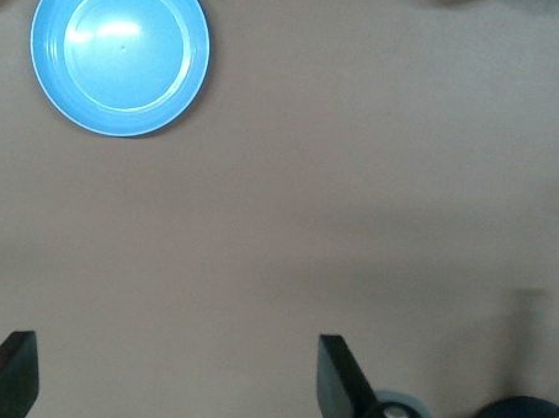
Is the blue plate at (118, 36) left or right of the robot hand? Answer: left
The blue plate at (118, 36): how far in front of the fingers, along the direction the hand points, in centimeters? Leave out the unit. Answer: 40.3
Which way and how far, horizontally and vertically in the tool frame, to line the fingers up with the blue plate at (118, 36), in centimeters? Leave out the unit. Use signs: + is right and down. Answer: [-9.4, -17.1]
